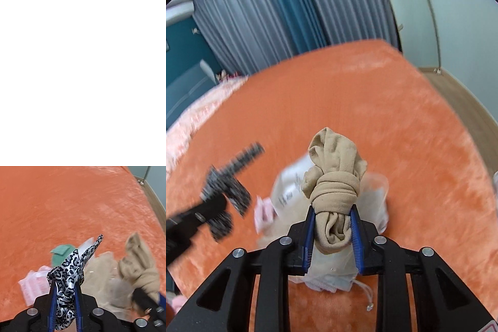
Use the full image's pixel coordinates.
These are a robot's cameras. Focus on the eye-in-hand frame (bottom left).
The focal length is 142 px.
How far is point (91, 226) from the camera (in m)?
0.36
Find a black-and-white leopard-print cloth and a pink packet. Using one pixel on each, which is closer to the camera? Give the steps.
Black-and-white leopard-print cloth: at (72, 268), depth ≈ 11.8 cm
Pink packet: at (34, 284), depth ≈ 22.1 cm
Depths: 11.8 < 22.1
Answer: black-and-white leopard-print cloth
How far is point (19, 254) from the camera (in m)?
0.29
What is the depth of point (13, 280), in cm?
25.3
